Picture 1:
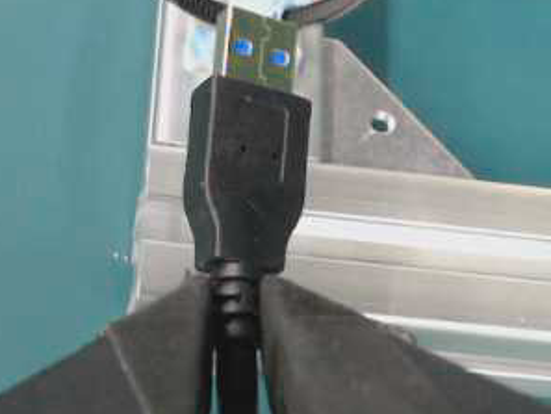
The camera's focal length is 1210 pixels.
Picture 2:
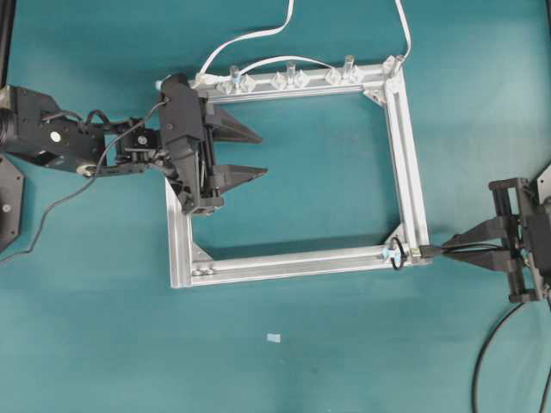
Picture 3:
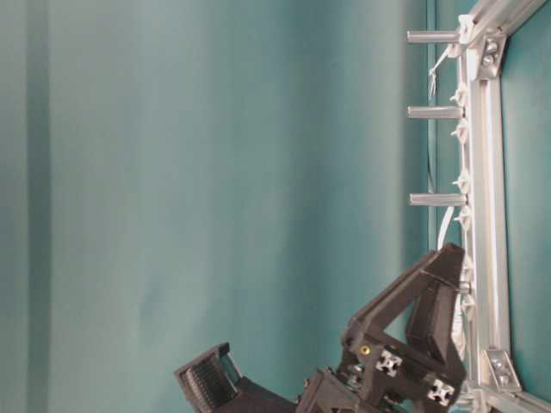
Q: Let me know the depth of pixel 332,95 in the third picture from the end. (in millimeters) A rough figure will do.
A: 224
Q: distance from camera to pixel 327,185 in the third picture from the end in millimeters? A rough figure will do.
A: 211
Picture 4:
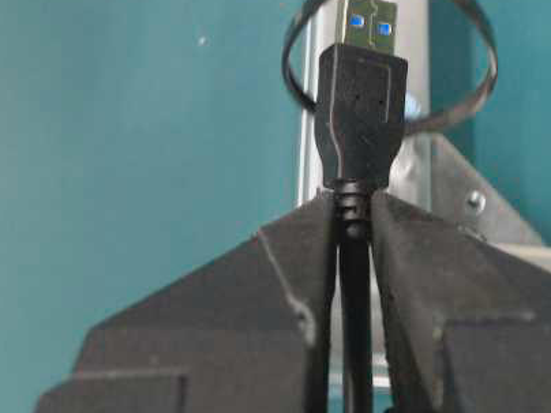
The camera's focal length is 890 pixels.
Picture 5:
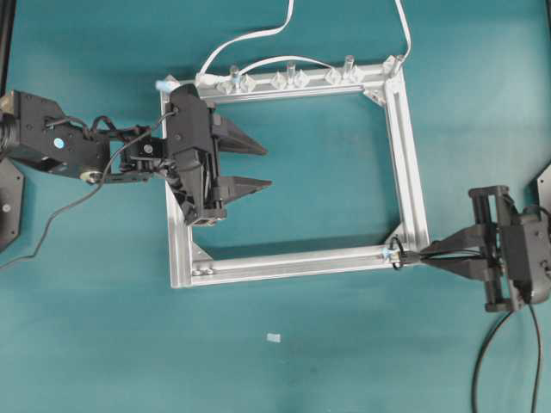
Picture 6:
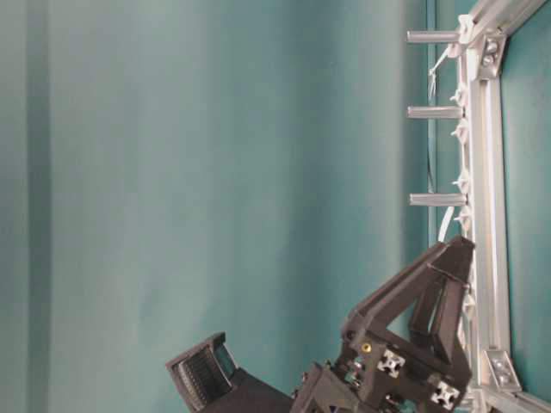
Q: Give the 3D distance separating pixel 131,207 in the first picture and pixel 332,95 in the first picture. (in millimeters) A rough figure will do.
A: 45
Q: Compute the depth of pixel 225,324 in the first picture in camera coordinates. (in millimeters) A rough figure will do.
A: 154
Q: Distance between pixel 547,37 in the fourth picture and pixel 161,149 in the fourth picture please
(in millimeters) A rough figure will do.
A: 121
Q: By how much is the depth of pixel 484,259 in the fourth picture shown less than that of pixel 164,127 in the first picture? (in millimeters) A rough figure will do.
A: 109
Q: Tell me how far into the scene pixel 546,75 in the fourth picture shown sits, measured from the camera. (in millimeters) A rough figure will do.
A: 259
